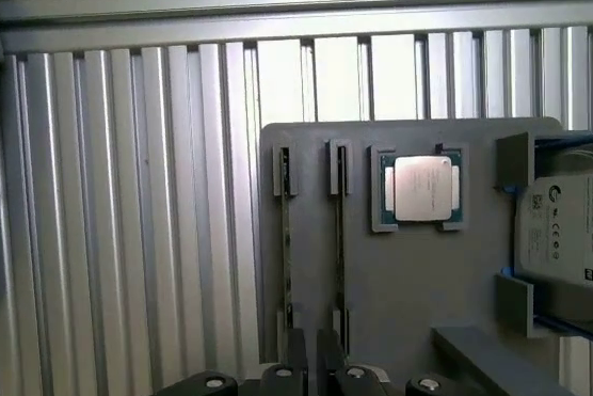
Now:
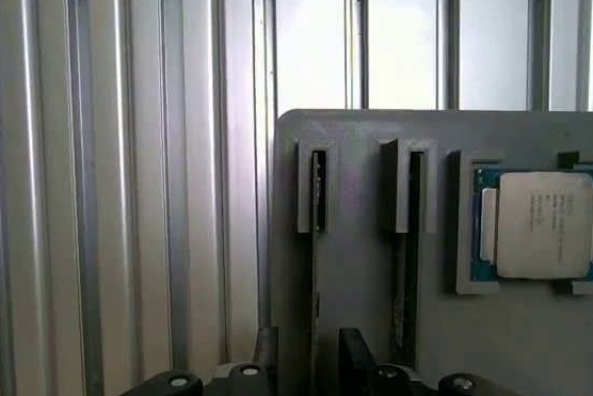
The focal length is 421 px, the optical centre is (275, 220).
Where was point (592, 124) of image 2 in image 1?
[455, 126]
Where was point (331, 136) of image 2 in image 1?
[293, 138]
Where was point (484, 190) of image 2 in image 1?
[386, 168]
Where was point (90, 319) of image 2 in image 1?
[148, 260]
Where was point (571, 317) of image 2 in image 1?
[448, 246]
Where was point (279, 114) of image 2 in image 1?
[262, 127]
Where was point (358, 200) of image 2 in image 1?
[312, 178]
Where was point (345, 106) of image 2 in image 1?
[303, 120]
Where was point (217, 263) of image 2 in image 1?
[227, 221]
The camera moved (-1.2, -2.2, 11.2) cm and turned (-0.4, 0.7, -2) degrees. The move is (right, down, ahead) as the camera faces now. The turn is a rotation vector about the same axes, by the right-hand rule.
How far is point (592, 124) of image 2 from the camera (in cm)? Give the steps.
Match in image 1: (455, 126)
Lens distortion: small
Corrected for the turn = (455, 126) rotated by (0.4, -0.7, 2) degrees = (452, 130)
Parallax in x = 452 - 592 = -140 px
Pixels from centre = 452 - 275 = 177 px
Depth = (focal length · move right - pixels from centre · move ahead) / parallax = (421 · (-1.2) - 177 · 11.2) / (-140) = (-505.2 - 1982.4) / (-140) = -2487.6 / (-140) = 17.8 cm
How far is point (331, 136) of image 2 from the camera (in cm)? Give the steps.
Match in image 1: (293, 138)
Lens distortion: small
Corrected for the turn = (293, 138) rotated by (0.4, -0.7, 2) degrees = (291, 136)
Parallax in x = 291 - 331 = -40 px
Pixels from centre = 291 - 275 = 16 px
Depth = (focal length · move right - pixels from centre · move ahead) / parallax = (421 · (-1.2) - 16 · 11.2) / (-40) = (-505.2 - 179.2) / (-40) = -684.4 / (-40) = 17.1 cm
